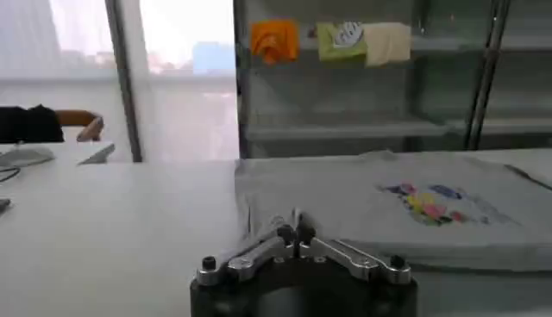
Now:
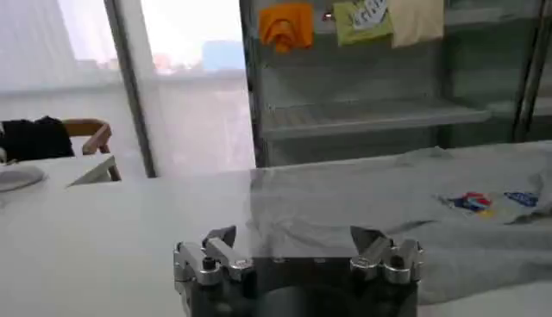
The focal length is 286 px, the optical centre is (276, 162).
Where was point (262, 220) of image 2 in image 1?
[242, 195]
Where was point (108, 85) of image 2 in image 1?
[102, 80]
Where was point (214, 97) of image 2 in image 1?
[204, 98]
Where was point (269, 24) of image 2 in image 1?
[259, 37]
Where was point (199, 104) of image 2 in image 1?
[189, 104]
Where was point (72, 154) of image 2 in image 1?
[65, 141]
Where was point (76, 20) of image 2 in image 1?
[75, 15]
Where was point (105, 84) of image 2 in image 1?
[99, 79]
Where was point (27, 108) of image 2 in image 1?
[18, 95]
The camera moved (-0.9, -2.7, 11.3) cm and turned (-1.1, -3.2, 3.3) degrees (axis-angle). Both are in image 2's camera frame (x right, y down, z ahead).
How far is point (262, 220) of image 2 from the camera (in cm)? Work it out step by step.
Match in image 1: (242, 195)
Lens distortion: small
With the camera's turn undone = (242, 195) rotated by (1.1, 3.2, -3.3) degrees = (260, 191)
Shift in y = 191 - 220 = -29 px
Pixels from centre = 191 - 162 = 29 px
Depth = (focal length * move down - pixels from centre * move ahead) / shift = (286 * (-2.7) - 29 * 11.3) / (-29) = (-772.2 - 327.7) / (-29) = -1099.9 / (-29) = 37.9 cm
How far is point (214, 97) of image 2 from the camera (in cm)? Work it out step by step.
Match in image 1: (204, 98)
Lens distortion: small
With the camera's turn undone = (204, 98) rotated by (1.1, 3.2, -3.3) degrees = (217, 97)
Shift in x = 217 - 214 = 3 px, too small to triangulate
Depth ~ 160.8 cm
